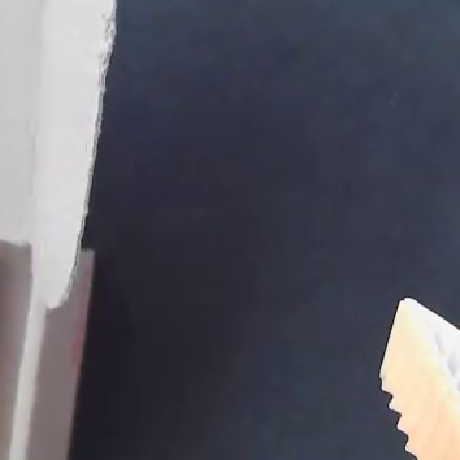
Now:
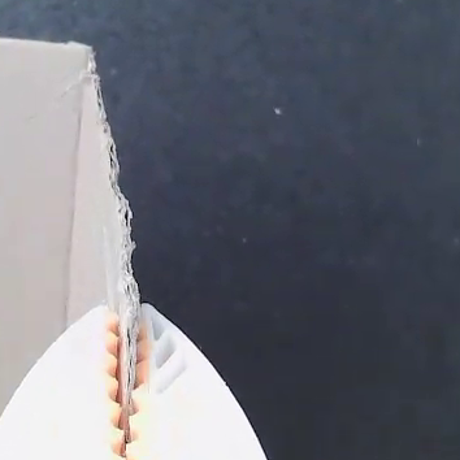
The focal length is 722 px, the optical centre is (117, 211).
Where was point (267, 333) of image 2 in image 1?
[200, 153]
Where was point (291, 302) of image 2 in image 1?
[220, 126]
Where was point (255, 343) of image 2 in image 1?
[190, 162]
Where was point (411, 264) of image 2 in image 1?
[321, 96]
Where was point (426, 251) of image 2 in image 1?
[334, 86]
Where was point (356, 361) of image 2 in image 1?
[279, 176]
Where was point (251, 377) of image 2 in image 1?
[189, 191]
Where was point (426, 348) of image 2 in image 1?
[341, 166]
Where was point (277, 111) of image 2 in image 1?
out of view
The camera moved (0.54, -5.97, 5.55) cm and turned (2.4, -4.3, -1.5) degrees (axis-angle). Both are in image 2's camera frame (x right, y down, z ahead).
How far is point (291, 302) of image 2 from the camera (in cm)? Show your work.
In image 1: (220, 126)
Lens distortion: too large to triangulate
Depth by eye: about 27.2 cm
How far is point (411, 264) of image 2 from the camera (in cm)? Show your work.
In image 1: (321, 96)
Lens distortion: too large to triangulate
Depth by eye: about 26.4 cm
